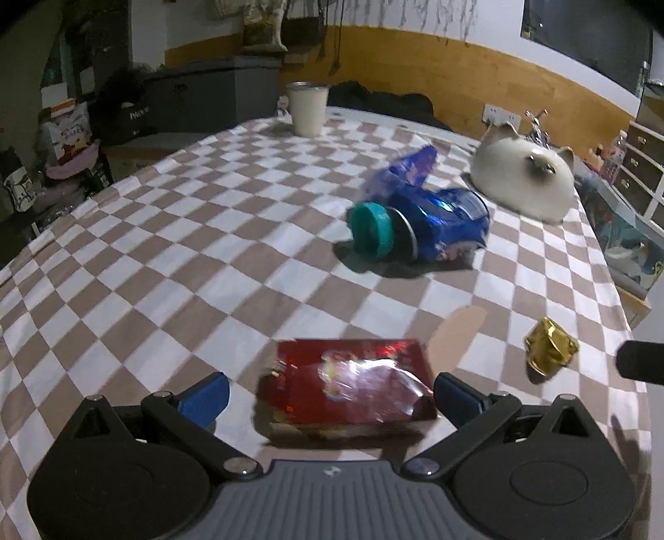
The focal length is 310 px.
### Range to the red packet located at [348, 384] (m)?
That's 0.153 m.

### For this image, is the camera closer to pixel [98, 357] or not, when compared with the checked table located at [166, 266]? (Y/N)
Y

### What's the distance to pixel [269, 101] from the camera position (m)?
1.307 m.

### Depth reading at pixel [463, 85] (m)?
I'd say 1.001 m.

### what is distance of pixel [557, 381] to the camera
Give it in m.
Estimated at 0.186 m.

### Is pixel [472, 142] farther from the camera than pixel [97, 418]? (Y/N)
Y

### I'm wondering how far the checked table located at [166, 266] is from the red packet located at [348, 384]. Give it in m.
They're about 0.201 m apart.

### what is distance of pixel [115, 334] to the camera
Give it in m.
Roughly 0.194 m.

